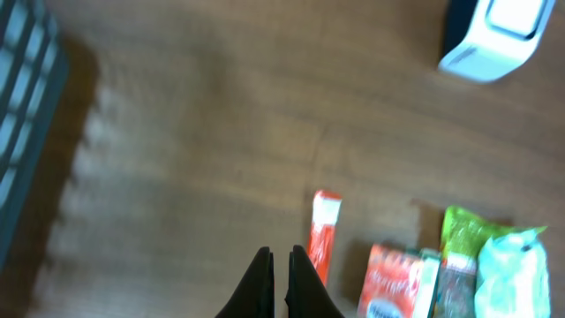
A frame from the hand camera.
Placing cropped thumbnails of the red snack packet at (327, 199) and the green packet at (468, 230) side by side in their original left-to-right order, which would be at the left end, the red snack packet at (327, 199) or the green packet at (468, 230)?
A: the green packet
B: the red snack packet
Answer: B
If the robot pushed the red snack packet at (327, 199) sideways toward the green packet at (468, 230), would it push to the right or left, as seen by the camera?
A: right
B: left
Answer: A
